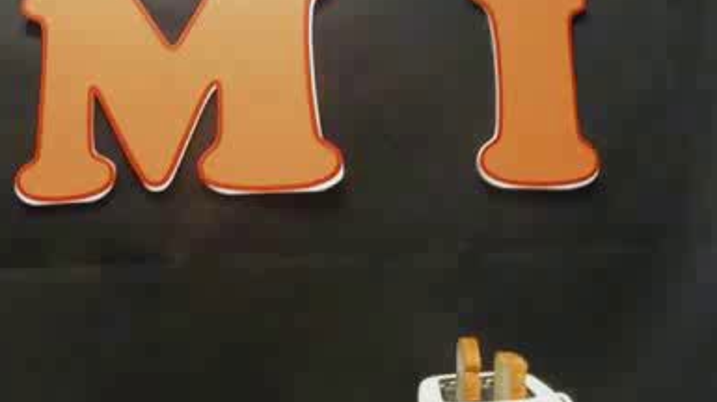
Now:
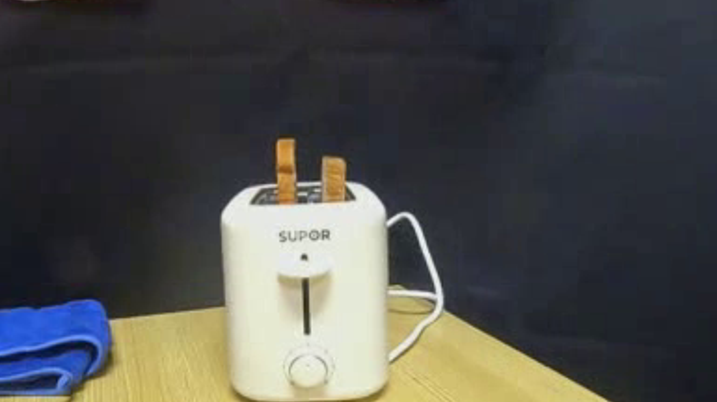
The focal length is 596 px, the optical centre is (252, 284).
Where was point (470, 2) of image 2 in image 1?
[616, 185]
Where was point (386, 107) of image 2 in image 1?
[548, 297]
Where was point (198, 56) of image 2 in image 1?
[382, 249]
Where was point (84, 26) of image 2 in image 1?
[277, 219]
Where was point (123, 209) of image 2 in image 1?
[309, 389]
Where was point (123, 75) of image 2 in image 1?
[315, 265]
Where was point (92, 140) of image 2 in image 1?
[284, 325]
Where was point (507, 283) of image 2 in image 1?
out of view
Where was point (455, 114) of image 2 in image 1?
[606, 295]
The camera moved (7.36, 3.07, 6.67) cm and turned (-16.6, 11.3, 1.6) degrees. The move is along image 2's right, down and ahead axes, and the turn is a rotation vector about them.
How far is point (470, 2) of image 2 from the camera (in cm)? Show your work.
In image 1: (616, 185)
Lens distortion: too large to triangulate
Estimated depth ≈ 61.4 cm
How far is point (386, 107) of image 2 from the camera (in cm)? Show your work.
In image 1: (548, 297)
Lens distortion: too large to triangulate
Estimated depth ≈ 66.1 cm
